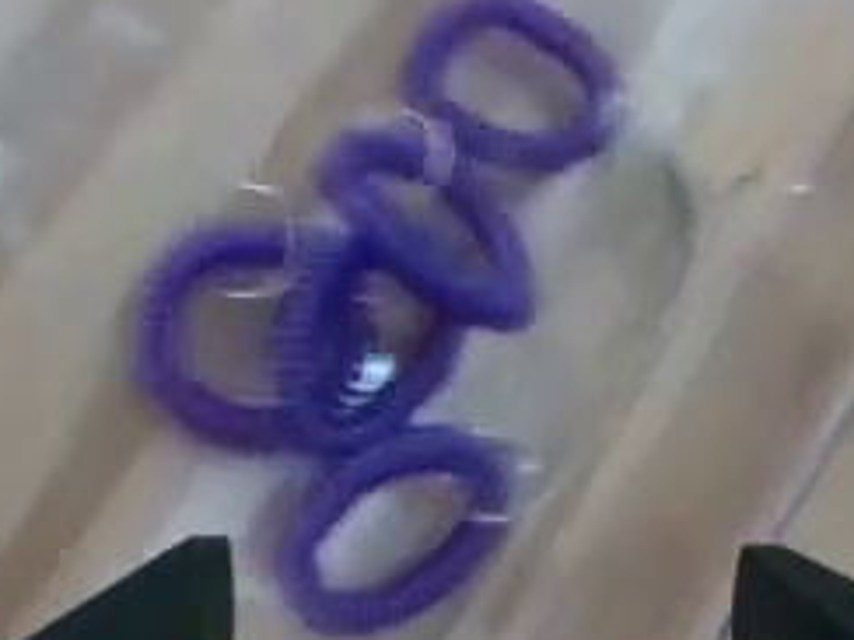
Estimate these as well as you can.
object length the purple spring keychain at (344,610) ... 5.7cm.
